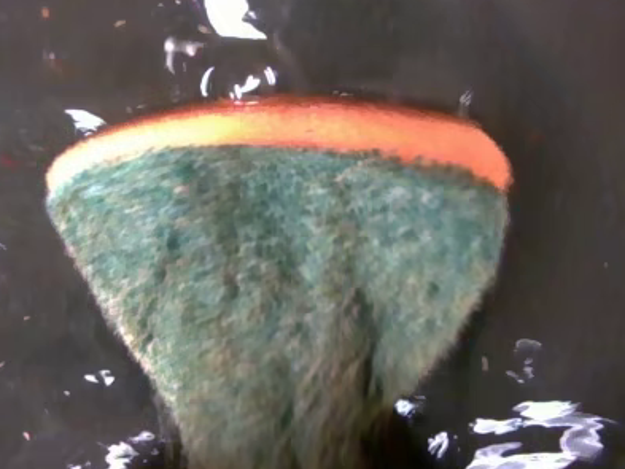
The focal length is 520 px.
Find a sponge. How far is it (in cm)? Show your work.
Location: (282, 224)
Edge pixels: (97, 301), (477, 301)
Span in pixels = 477 − 97 = 380 px
Real span ≈ 5.8 cm
Distance = focal length × real span / span in pixels = 520 × 5.8 / 380 = 7.9 cm
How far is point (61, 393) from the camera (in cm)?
9.6
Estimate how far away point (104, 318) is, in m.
0.089
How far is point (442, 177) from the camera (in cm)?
7.5
